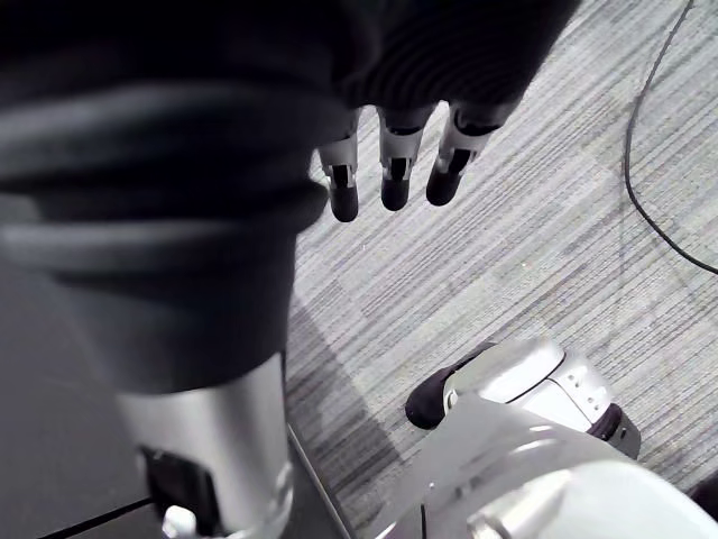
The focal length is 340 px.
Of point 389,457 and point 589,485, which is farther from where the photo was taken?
point 389,457

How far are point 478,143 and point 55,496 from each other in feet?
0.852

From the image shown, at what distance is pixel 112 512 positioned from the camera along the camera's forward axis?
186 mm

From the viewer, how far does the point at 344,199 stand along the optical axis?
161mm

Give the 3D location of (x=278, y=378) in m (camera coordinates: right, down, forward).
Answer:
(-0.015, 0.020, 0.071)

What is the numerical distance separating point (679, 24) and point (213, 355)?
84.8cm

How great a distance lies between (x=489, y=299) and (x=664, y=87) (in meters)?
0.430

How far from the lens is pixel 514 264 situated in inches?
21.86

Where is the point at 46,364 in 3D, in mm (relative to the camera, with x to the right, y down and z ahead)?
(-196, 53, 214)

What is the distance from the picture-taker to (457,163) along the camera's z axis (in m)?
0.143

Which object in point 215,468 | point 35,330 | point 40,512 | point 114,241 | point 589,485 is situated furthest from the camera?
point 35,330

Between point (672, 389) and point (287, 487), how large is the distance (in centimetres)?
59.9

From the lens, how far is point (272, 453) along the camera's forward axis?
7.4 cm

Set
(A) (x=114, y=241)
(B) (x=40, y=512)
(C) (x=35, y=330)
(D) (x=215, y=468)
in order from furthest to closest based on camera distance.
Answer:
(C) (x=35, y=330) > (B) (x=40, y=512) > (D) (x=215, y=468) > (A) (x=114, y=241)

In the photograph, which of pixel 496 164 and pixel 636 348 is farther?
pixel 496 164

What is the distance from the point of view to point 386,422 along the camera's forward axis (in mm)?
583

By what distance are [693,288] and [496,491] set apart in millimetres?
560

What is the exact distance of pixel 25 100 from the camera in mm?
35

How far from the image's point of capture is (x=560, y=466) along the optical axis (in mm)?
117

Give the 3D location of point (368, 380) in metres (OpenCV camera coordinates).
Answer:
(0.033, 0.179, 0.610)

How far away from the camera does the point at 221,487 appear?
67mm

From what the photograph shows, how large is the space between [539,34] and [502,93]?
1.8 cm

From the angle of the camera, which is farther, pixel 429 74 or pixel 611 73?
pixel 611 73
